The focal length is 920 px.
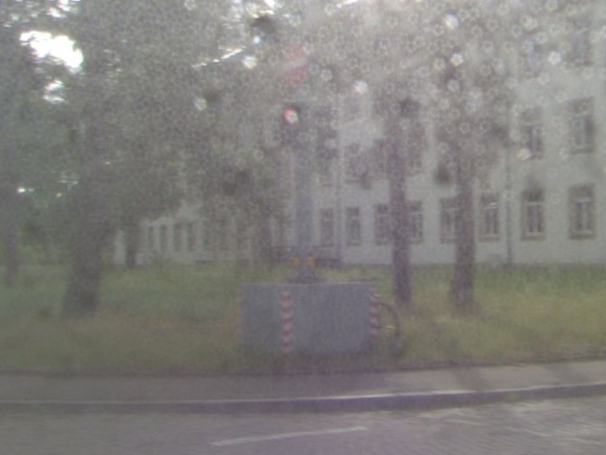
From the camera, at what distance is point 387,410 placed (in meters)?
9.78

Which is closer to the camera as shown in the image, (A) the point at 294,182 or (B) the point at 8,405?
(B) the point at 8,405

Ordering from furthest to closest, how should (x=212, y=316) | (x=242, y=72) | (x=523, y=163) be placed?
(x=523, y=163)
(x=242, y=72)
(x=212, y=316)

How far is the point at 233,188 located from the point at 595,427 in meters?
10.9

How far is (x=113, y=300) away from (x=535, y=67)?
26.5m

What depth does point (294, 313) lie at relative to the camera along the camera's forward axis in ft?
38.9

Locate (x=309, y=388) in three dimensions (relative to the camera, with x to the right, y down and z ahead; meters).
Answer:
(0.09, 1.79, 10.57)

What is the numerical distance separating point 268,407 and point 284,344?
6.85ft

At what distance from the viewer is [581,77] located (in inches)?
1507

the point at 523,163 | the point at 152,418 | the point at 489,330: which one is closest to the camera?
the point at 152,418

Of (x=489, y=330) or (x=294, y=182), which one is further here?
(x=294, y=182)

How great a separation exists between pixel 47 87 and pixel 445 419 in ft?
29.6

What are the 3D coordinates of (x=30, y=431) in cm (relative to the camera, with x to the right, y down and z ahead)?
(-251, 182, 864)

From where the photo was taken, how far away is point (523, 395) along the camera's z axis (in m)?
10.1

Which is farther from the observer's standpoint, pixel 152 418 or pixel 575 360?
pixel 575 360

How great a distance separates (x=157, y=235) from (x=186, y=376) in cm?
7012

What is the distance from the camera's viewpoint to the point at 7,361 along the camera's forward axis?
12.7 m

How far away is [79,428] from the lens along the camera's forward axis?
8656 mm

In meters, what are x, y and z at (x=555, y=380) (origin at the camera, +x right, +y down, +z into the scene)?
(3.02, 1.76, 10.73)

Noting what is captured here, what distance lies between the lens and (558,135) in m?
39.4

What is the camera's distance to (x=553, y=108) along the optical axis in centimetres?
3968

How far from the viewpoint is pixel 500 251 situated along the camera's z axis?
42.5 meters

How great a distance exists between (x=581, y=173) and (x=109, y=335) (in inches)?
1085
